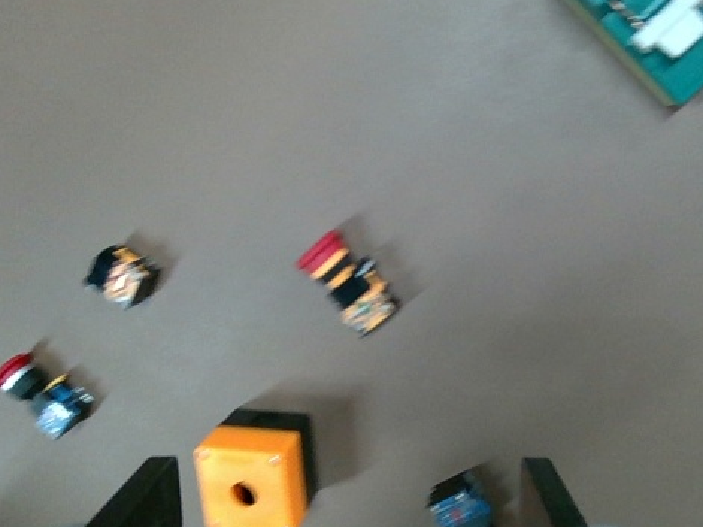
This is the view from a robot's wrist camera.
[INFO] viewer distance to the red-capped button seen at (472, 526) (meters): 0.43
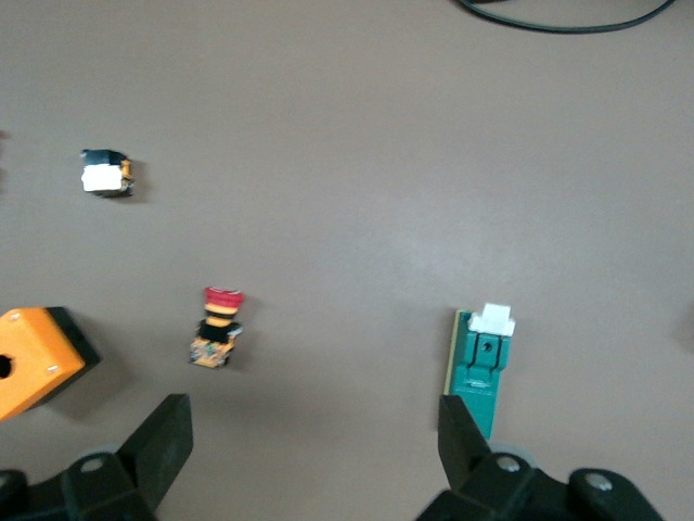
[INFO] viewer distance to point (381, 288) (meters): 0.43
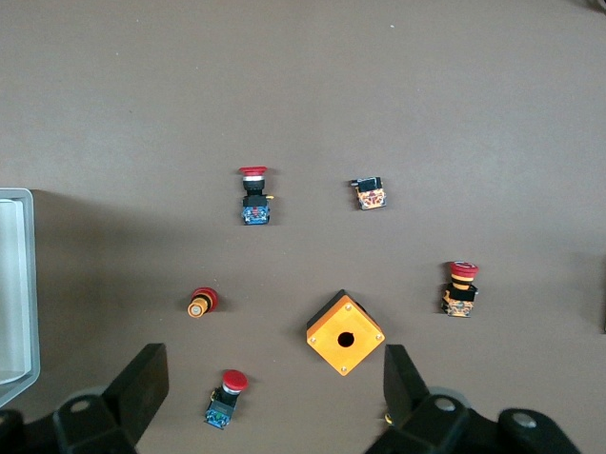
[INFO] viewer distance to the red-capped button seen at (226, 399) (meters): 0.53
